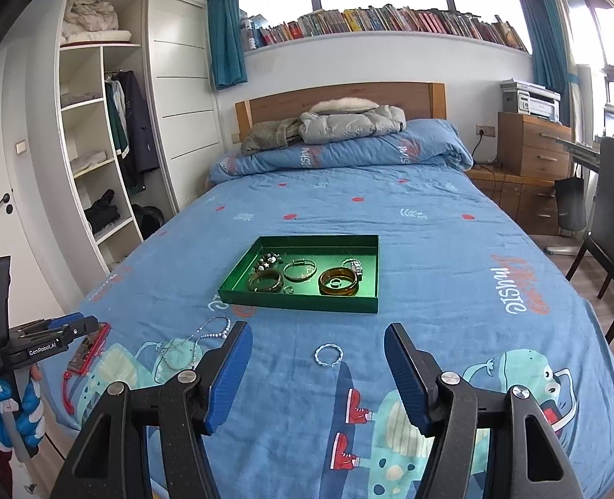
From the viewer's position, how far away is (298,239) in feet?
2.059

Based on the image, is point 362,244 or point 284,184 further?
point 284,184

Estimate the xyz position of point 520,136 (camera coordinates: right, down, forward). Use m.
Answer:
(1.360, -0.749, 1.113)

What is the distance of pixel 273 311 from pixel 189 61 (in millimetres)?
2015

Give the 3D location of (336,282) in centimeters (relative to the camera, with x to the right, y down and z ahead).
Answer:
(5.7, 6.4, 49.4)

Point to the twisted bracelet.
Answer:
(328,355)

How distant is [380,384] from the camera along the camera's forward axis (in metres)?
0.293

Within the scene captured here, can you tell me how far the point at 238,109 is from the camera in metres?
1.782

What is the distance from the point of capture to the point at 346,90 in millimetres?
1557

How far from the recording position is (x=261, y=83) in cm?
169.2

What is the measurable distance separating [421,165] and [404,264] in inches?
38.99

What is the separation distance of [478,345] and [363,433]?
211 millimetres

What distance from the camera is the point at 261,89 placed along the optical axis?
5.635ft

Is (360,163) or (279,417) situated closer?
(279,417)

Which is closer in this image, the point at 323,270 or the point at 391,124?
the point at 323,270

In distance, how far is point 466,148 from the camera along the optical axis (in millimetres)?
1569

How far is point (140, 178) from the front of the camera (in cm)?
137.8

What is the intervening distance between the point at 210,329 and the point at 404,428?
0.355m
